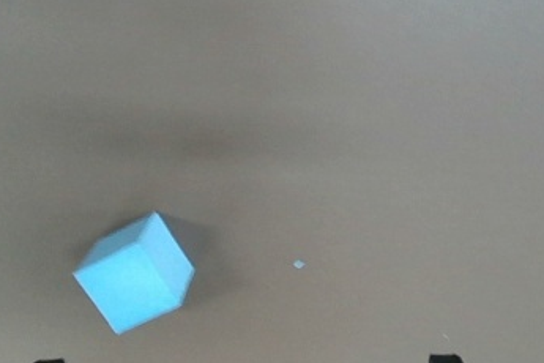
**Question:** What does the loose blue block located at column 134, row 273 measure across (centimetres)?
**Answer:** 8.1 centimetres wide.

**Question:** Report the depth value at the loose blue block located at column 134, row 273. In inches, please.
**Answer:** Close to 18.1 inches.

